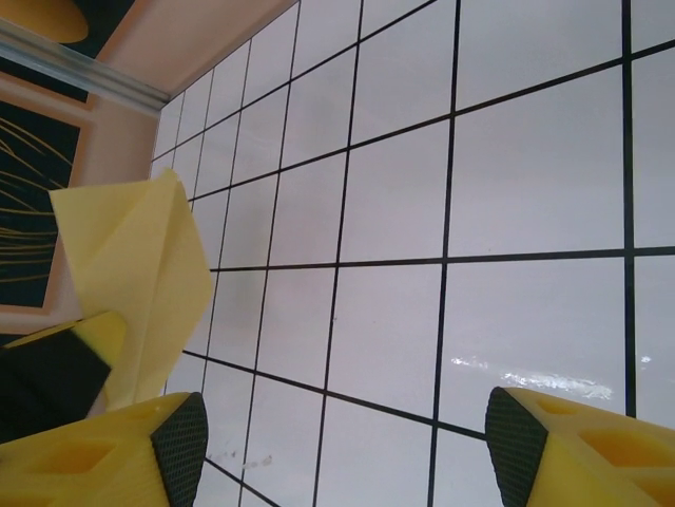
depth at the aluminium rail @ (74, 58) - 67.0 cm.
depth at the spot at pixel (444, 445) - 24.5 cm.
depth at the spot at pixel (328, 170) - 36.8 cm.
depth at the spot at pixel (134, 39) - 62.1 cm.
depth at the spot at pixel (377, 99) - 33.8 cm.
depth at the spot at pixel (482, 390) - 23.4 cm.
